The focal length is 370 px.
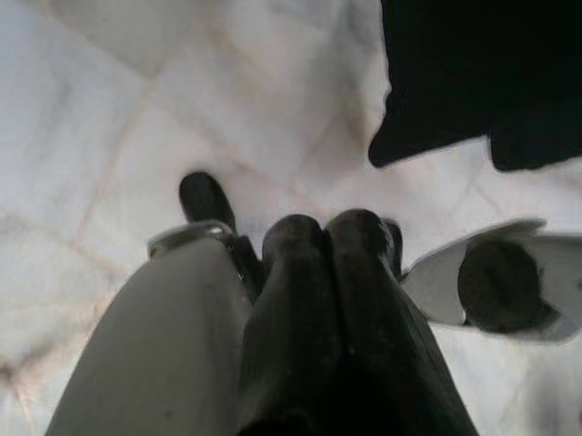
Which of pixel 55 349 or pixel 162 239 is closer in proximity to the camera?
pixel 162 239

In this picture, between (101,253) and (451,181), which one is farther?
(451,181)

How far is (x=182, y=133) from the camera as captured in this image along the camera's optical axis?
22.72 inches

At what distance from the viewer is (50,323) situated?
0.575 meters

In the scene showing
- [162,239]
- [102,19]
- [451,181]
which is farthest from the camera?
[451,181]

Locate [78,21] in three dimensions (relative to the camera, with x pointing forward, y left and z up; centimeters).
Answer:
(53.5, 30.8, 29.2)

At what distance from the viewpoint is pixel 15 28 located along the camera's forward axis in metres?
0.523

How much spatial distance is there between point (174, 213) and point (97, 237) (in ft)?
0.400

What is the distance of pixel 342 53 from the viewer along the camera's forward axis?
613 mm

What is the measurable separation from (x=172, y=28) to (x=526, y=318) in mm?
590

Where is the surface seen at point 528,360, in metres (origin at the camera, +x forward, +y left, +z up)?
(0.756, -0.498, -0.291)

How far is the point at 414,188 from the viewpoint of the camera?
0.658 meters

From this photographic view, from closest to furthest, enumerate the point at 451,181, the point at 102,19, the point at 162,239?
the point at 162,239 < the point at 102,19 < the point at 451,181

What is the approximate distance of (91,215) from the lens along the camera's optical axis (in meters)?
0.567

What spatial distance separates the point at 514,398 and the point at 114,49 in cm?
98.5

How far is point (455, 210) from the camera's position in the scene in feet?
2.226

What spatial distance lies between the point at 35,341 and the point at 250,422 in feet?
2.140

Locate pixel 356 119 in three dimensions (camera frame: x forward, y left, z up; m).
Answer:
(0.627, -0.114, 0.172)

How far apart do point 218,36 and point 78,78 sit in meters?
0.219

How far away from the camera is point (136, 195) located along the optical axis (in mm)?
574

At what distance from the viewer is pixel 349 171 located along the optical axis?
2.077 feet

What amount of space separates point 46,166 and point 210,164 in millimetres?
242

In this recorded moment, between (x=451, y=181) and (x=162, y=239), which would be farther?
(x=451, y=181)
